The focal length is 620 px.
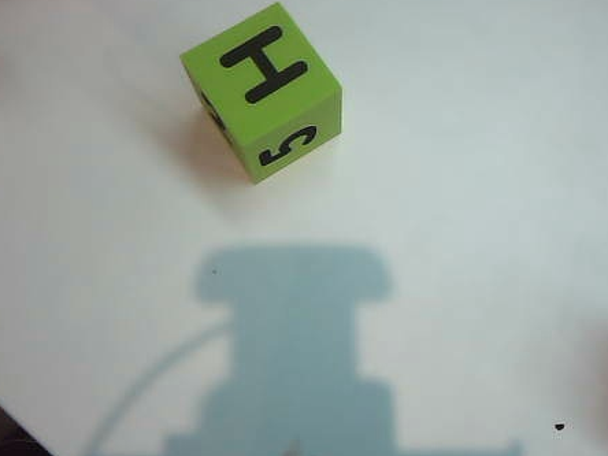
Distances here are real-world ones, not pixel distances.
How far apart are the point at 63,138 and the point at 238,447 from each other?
172 mm

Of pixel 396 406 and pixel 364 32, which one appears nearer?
pixel 396 406

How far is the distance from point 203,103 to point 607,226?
20.9cm

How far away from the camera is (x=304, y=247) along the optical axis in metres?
0.304

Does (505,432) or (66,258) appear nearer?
(505,432)

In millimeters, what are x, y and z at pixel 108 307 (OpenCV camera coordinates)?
(-90, 37, 300)

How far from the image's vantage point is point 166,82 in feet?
1.079

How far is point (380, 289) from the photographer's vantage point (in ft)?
0.974

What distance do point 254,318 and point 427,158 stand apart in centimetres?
11.8

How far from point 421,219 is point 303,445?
4.74 inches

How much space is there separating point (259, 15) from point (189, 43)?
67mm

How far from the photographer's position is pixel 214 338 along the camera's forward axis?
0.294 metres

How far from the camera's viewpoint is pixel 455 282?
0.972 feet

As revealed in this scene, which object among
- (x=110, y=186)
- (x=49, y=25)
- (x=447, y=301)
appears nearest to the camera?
(x=447, y=301)

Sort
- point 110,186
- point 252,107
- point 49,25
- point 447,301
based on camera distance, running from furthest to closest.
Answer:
1. point 49,25
2. point 110,186
3. point 447,301
4. point 252,107

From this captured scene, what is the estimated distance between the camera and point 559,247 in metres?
0.299

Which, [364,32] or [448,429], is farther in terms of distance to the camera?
[364,32]

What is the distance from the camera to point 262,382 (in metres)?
0.288

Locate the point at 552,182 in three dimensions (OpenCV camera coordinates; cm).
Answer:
(12.6, -2.3, 30.7)

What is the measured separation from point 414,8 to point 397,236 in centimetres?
12.7

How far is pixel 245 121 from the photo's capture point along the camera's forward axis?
0.878 ft

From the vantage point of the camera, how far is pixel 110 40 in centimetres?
33.6

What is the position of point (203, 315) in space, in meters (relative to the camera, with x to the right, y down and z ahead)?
(-0.047, 0.041, 0.297)
